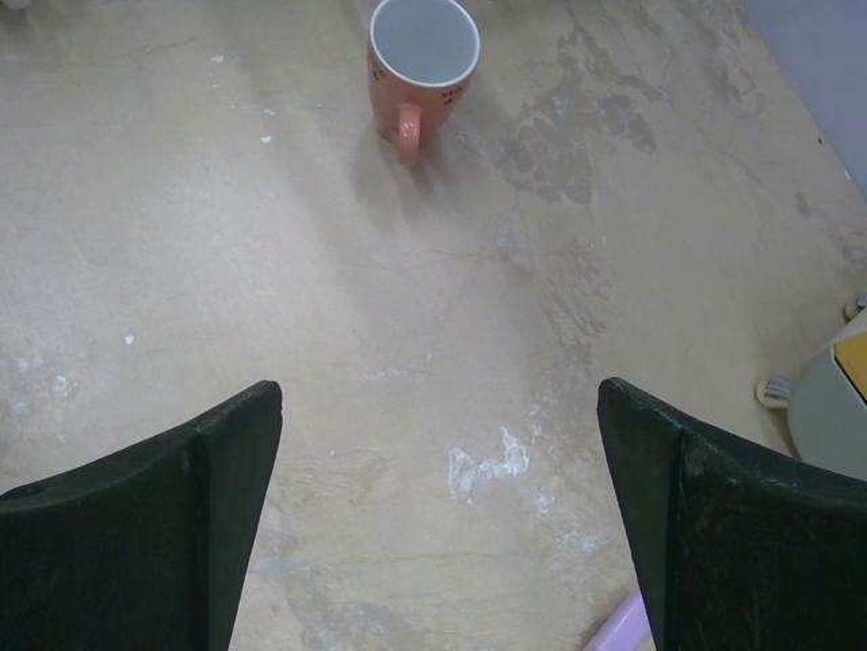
Prompt: From the wrist camera view, how far is the salmon mug from the fingertips? Give it in cm. Reply in plain English.
Response: roughly 29 centimeters

Prompt: Say whether the arm needs to shift left or right to align with the handle near <411, 114>. Reply in plain English.
Response: Left, judging by the image.

Prompt: How far does the hand have to reach forward to get level with the handle near <411, 114>? Give it in cm. Reply in plain English.
Response: Looks like 22 centimeters.

